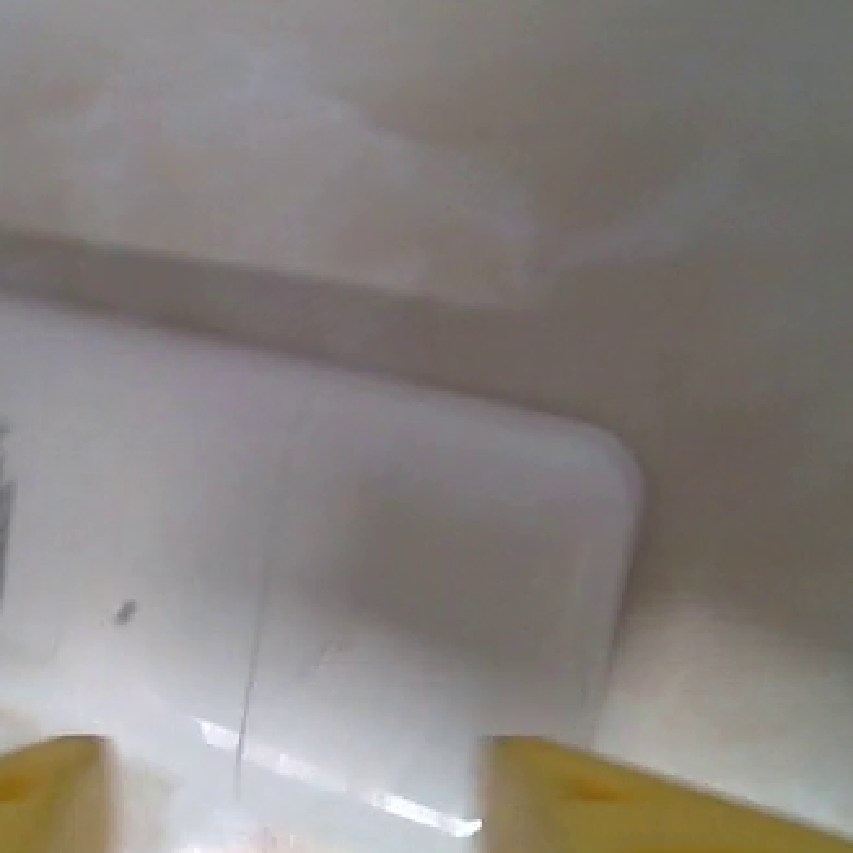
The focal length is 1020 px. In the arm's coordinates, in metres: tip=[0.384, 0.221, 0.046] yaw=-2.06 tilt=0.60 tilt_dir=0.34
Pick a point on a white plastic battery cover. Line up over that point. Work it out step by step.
White plastic battery cover: pixel (286, 574)
Spot straight below the gripper: (375, 720)
Offset right in the picture ≈ -0.011 m
Offset up in the picture ≈ 0.016 m
Picture right, in the arm's axes = (cos(yaw), sin(yaw)) = (cos(-2.06), sin(-2.06)) = (-0.470, -0.883)
Picture up, in the arm's axes = (-sin(yaw), cos(yaw)) = (0.883, -0.470)
Move = offset right × picture right + offset up × picture up = -0.011 × (-0.470, -0.883) + 0.016 × (0.883, -0.470) = (0.019, 0.002) m
New position = tip + move = (0.384, 0.221) + (0.019, 0.002) = (0.403, 0.223) m
Distance to move = √(0.019² + 0.002²) = 0.019 m
Lined up before the move (within 0.02 m)? 0.019 < 0.02, so yes
